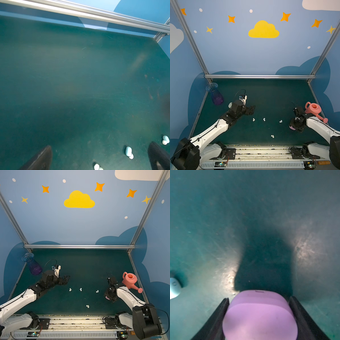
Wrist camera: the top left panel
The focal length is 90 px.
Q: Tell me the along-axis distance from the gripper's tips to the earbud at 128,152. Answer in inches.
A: 3.8
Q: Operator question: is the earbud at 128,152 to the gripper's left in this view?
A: no
